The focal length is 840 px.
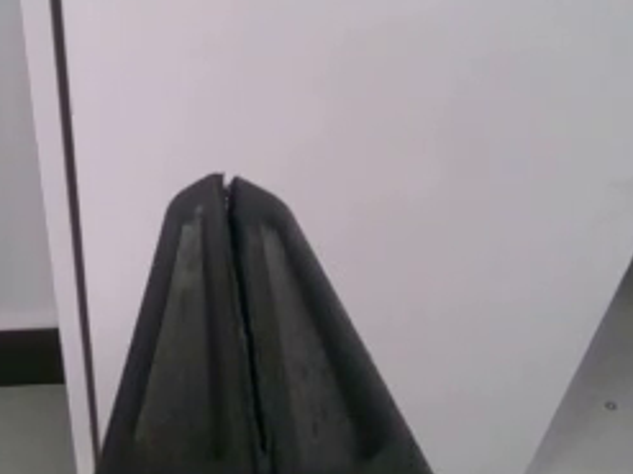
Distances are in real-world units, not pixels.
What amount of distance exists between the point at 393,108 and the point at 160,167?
8.1 centimetres

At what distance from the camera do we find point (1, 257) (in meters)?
0.621

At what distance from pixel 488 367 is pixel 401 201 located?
121mm

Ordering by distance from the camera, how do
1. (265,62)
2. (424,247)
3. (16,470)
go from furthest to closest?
(16,470)
(424,247)
(265,62)

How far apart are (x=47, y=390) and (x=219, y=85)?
1.689 feet

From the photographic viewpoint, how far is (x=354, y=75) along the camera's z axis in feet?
0.924

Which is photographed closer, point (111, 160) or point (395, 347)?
point (111, 160)

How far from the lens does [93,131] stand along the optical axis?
26.8 cm

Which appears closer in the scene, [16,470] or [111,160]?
[111,160]

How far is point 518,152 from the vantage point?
1.060 feet

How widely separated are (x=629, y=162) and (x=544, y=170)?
32 millimetres

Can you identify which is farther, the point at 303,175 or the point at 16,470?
the point at 16,470

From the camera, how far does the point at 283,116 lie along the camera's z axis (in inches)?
11.23

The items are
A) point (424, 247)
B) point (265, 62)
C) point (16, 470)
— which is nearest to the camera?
point (265, 62)

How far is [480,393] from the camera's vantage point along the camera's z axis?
421 mm

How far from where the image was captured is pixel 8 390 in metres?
0.701

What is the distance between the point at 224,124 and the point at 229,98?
1.0cm

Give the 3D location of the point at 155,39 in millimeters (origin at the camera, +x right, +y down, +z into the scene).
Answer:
(-49, -59, 252)

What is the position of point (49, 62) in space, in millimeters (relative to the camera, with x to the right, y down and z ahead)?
(-81, -53, 248)

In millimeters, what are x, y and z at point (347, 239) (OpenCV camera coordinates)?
(10, 1, 332)

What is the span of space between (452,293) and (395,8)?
0.139 meters

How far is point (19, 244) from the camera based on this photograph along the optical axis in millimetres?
620

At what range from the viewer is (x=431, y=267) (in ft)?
1.161
